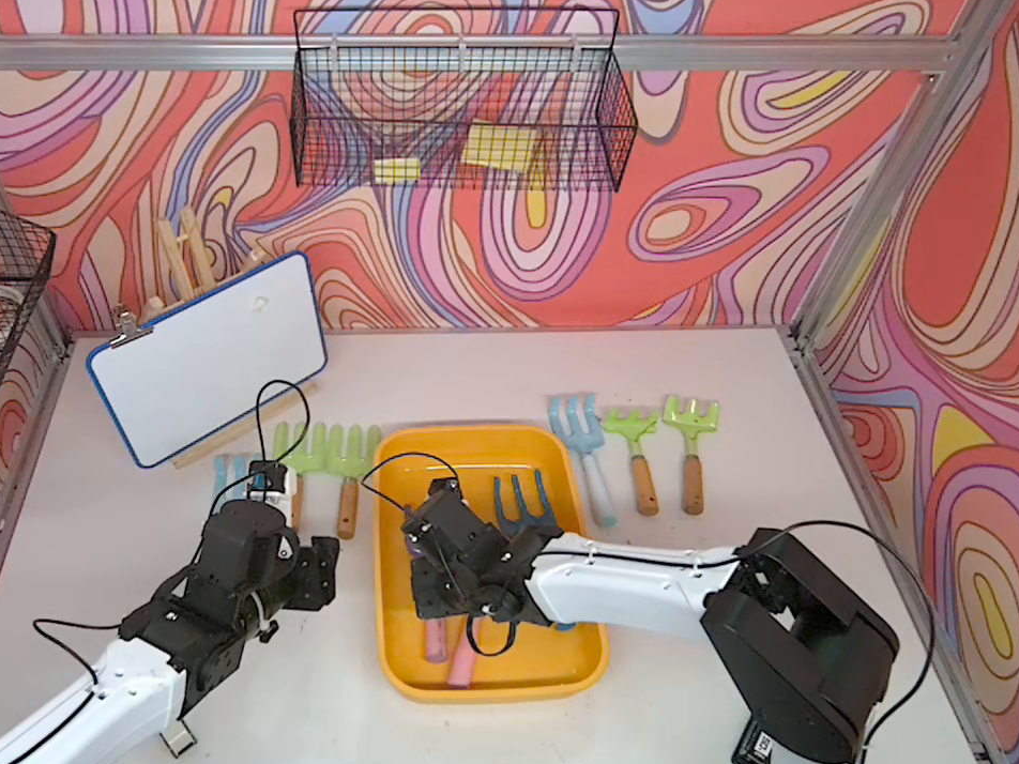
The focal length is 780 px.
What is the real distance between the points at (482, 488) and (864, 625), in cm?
56.3
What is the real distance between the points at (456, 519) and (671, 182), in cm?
62.4
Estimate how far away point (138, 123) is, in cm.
100.0
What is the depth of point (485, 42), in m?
0.893
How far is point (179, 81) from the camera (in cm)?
96.2
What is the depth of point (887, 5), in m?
0.897
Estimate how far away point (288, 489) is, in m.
0.772
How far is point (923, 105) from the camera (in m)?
0.953
